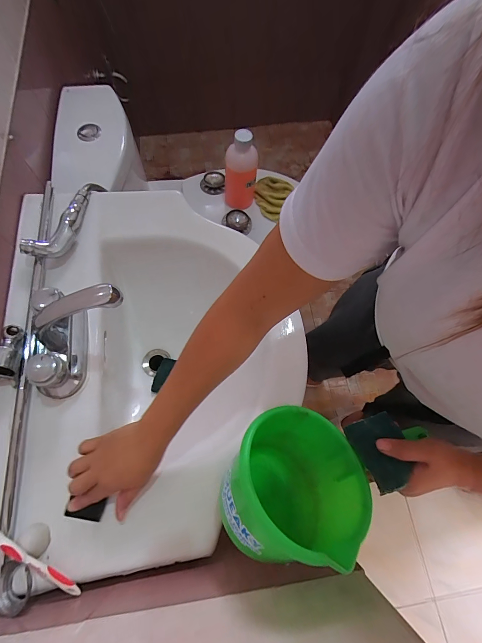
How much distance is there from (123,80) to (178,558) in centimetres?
137.9

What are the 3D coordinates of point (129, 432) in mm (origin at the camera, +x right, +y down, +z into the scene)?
(-144, 143, 388)

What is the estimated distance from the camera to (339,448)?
342 mm

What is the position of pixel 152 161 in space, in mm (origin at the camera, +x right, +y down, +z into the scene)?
(-464, -836, 1574)

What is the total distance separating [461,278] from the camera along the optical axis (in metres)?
0.18

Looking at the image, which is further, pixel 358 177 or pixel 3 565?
pixel 3 565

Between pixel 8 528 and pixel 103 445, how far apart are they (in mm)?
154

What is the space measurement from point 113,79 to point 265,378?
117.8cm

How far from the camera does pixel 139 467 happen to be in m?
0.39

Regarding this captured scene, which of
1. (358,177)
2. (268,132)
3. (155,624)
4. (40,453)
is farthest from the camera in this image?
(268,132)

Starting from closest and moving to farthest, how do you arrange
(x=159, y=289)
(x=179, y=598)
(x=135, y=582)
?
(x=179, y=598) → (x=135, y=582) → (x=159, y=289)

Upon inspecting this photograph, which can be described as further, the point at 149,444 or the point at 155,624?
the point at 149,444

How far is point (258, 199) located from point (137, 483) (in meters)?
0.86

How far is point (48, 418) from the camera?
0.45 meters

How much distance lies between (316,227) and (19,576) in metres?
0.53

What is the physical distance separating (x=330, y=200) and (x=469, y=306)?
11.3cm

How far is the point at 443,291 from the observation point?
0.643ft

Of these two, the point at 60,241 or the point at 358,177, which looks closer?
the point at 358,177

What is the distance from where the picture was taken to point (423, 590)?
1016mm

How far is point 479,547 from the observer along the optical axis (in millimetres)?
1006

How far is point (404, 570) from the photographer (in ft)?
3.40

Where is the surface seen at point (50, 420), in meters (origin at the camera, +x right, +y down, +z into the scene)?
(-0.283, 0.147, 0.446)

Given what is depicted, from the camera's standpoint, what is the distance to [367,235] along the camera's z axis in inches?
8.48
